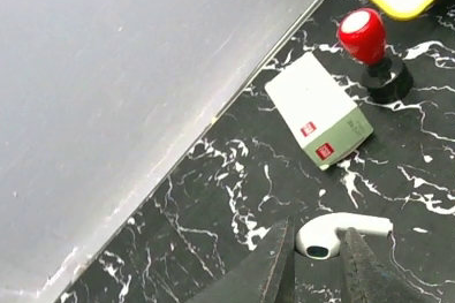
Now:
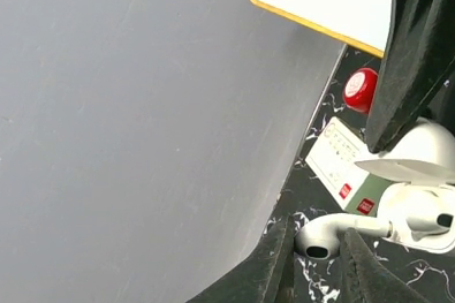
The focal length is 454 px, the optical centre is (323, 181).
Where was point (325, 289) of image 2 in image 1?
[252, 225]
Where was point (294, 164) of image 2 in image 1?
[242, 90]
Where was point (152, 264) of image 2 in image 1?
[51, 148]
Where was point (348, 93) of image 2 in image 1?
[345, 29]
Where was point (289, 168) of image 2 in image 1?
[235, 93]
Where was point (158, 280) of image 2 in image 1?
[53, 168]
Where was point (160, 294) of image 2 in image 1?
[51, 184]
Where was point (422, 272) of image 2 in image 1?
hidden
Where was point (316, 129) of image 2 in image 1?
[277, 61]
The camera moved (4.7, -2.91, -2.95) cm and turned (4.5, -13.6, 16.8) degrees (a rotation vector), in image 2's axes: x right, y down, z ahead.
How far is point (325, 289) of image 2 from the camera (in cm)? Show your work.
Match in image 1: (252, 225)
Lens distortion: small
Without the rotation = (252, 225) rotated by (-4.5, 13.6, -16.8) degrees = (380, 264)
Disparity in x = 380 − 325 = 55 px
Pixels from centre = 380 − 323 = 57 px
Depth = (focal length × move right − pixels from centre × move ahead) ÷ disparity = (454 × 4.7 − 57 × (-2.95)) ÷ 55 = (2133.8 − (-168.15)) ÷ 55 = 2301.95 ÷ 55 = 41.9 cm
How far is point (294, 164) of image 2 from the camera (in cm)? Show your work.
Match in image 1: (242, 90)
Lens distortion: small
Without the rotation = (242, 90) rotated by (-4.5, 13.6, -16.8) degrees = (332, 139)
Disparity in x = 332 − 294 = 38 px
Pixels from centre = 332 − 323 = 9 px
Depth = (focal length × move right − pixels from centre × move ahead) ÷ disparity = (454 × 4.7 − 9 × (-2.95)) ÷ 38 = (2133.8 − (-26.55)) ÷ 38 = 2160.35 ÷ 38 = 56.9 cm
